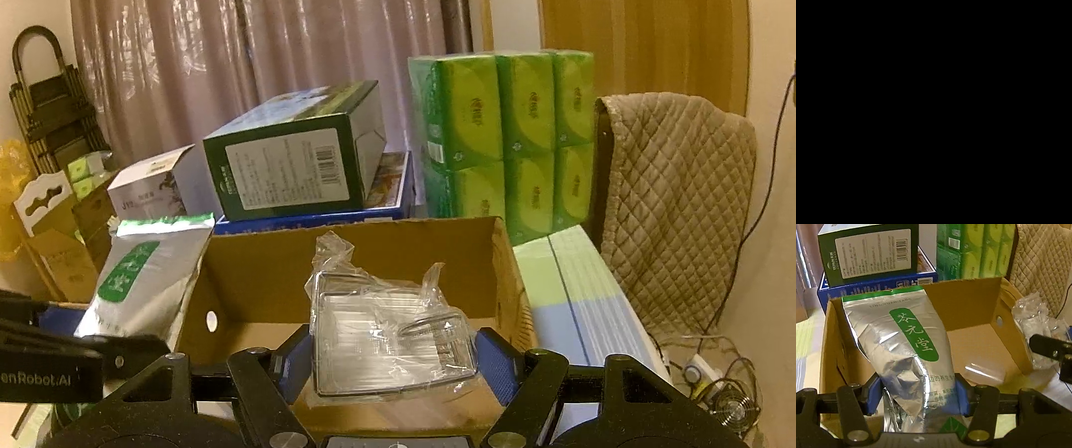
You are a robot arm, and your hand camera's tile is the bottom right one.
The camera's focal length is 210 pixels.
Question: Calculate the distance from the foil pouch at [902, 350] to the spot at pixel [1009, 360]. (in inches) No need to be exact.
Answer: They're about 13 inches apart.

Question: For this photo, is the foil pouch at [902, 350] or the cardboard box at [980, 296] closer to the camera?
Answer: It looks like the foil pouch is nearer.

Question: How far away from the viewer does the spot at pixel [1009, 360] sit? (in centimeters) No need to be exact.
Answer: I'd estimate 40 centimeters.

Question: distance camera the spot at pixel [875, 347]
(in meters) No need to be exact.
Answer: 0.14 meters or so.

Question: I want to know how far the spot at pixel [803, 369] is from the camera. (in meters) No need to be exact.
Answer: The spot at pixel [803, 369] sits about 0.35 meters away.

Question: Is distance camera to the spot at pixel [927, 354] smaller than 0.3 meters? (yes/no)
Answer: yes

